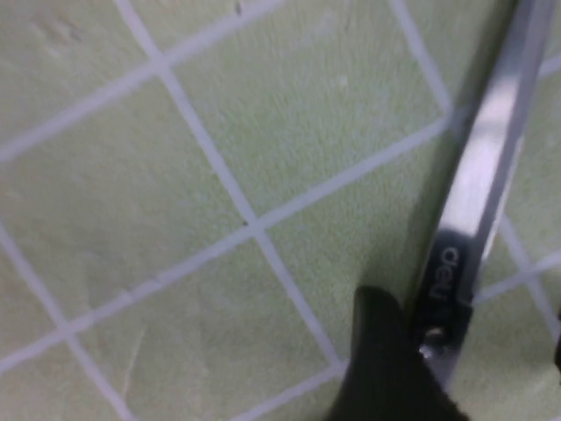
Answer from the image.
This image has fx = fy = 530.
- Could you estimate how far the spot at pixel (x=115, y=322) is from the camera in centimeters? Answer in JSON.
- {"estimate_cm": 12.6}
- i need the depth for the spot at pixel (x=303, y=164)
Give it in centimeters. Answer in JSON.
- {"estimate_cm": 11.9}
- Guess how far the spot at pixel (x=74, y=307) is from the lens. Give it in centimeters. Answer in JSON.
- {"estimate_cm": 12.5}
